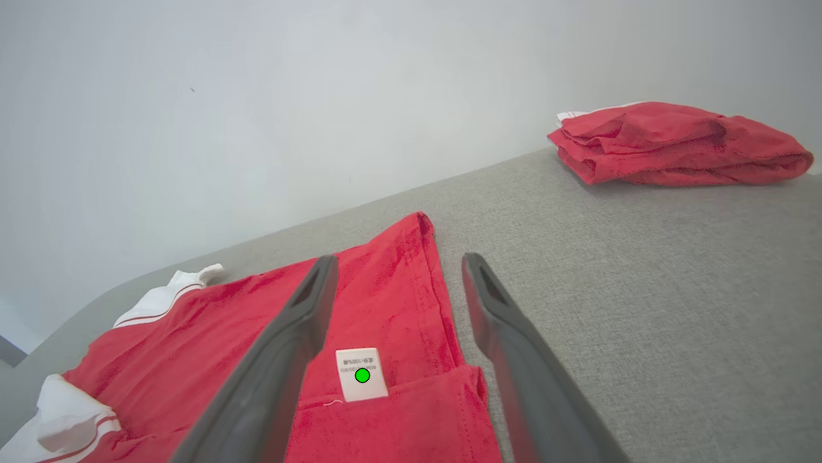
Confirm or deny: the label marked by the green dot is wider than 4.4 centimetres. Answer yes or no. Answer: no
